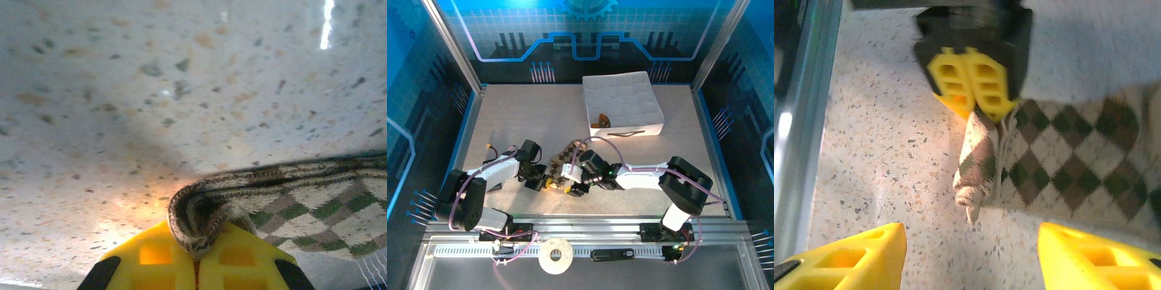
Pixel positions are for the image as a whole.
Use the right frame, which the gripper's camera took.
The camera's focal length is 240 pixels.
**What's the distance to the metal rail at (804, 121) from the camera position in inches? Answer in JSON.**
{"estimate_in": 7.3}

**What's the distance to point (848, 124) from the camera position in inches? Answer in JSON.**
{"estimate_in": 7.1}

**What's the distance to point (1024, 40) from the camera position in inches? Answer in JSON.**
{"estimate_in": 4.3}

**What's the distance to point (796, 174) from the camera position in inches? Answer in JSON.**
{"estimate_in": 6.6}

